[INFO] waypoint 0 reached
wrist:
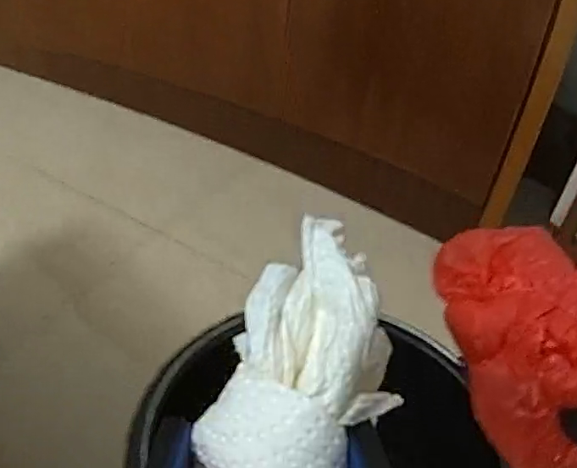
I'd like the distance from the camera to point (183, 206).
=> The depth of point (183, 206) is 84.3 centimeters.
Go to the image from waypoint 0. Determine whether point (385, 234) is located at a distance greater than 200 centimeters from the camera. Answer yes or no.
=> No
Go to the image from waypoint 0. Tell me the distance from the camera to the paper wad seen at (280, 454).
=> Seen from the camera, the paper wad seen at (280, 454) lies at a depth of 9.6 centimeters.
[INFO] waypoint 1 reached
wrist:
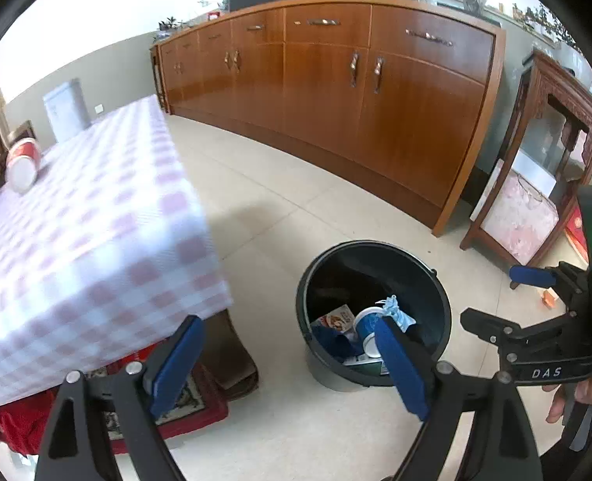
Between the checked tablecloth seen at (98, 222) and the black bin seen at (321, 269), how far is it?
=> The segment joining the black bin seen at (321, 269) and the checked tablecloth seen at (98, 222) has a length of 31.9 centimeters.
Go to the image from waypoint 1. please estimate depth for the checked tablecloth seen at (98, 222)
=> The checked tablecloth seen at (98, 222) has a depth from the camera of 11.1 centimeters.
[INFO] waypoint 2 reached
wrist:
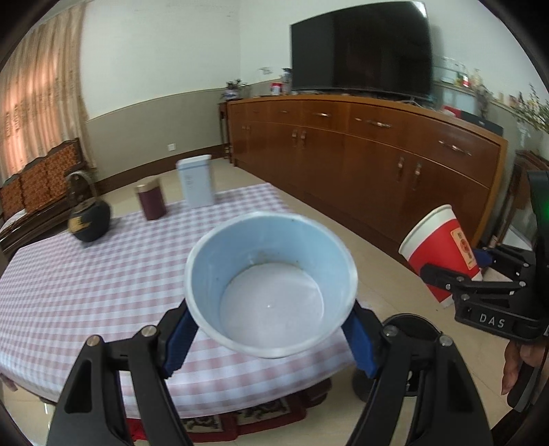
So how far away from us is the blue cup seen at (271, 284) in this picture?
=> From where the picture was taken, the blue cup seen at (271, 284) is about 13.2 centimeters away.
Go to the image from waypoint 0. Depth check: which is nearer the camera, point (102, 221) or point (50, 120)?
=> Of point (102, 221) and point (50, 120), the lower depth value goes to point (102, 221).
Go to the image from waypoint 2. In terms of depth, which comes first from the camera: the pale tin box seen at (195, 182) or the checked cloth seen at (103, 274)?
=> The pale tin box seen at (195, 182) and the checked cloth seen at (103, 274) differ in depth, and the closer of them is the checked cloth.
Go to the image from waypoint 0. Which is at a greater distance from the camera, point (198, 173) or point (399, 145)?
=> Of point (198, 173) and point (399, 145), the more remote from the camera is point (198, 173).
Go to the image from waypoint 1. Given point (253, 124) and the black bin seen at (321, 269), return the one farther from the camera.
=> Between point (253, 124) and the black bin seen at (321, 269), the one lying at greater depth is point (253, 124).
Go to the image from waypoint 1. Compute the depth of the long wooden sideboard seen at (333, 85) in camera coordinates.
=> From where the picture was taken, the long wooden sideboard seen at (333, 85) is about 73.7 centimeters away.
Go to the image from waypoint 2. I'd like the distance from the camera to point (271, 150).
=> From where the picture was taken, point (271, 150) is about 160.4 centimeters away.
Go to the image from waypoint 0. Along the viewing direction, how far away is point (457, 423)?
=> Point (457, 423) lies at roughly 34.2 centimeters from the camera.
